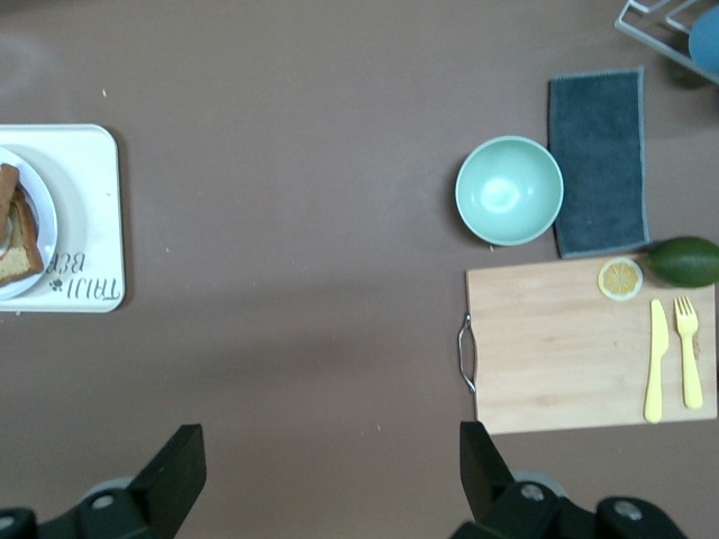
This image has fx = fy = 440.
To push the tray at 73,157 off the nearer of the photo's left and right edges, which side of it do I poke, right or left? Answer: right
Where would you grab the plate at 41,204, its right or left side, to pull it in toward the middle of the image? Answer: right
